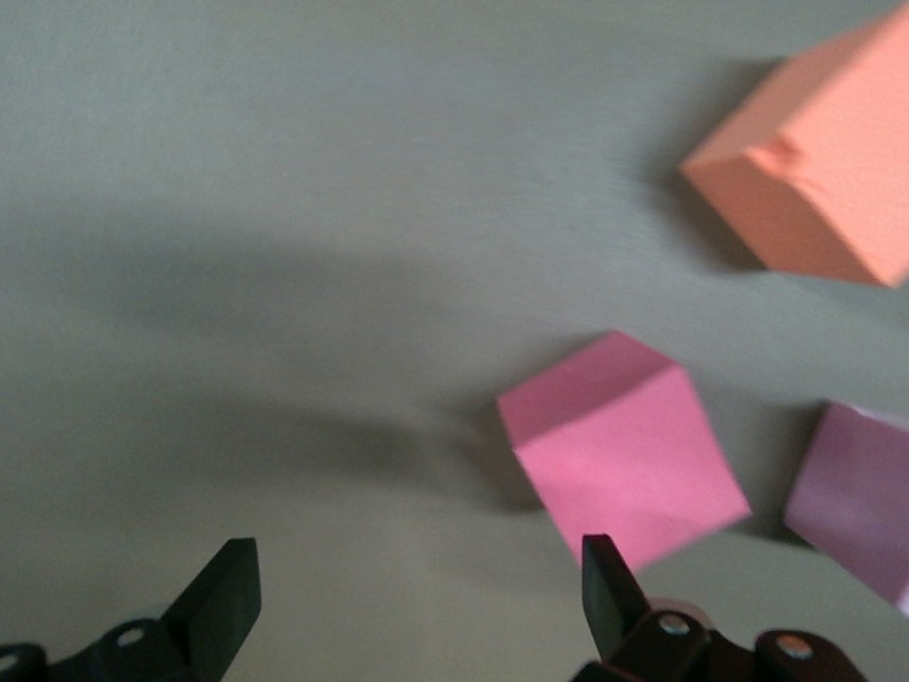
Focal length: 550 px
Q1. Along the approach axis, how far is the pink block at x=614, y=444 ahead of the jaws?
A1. The pink block at x=614, y=444 is 1.3 centimeters ahead.

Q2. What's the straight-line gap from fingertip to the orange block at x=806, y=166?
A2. It measures 15.9 centimeters.

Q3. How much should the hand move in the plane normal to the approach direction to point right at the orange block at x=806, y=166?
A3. Move the gripper 11.4 centimeters right and 11.1 centimeters up.

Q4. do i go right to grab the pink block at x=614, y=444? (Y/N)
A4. Y

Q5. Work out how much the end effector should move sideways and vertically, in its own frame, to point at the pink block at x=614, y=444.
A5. In the gripper's own frame, pointing the fingers straight at the pink block at x=614, y=444 calls for a shift of 6.0 centimeters right and 2.7 centimeters up.

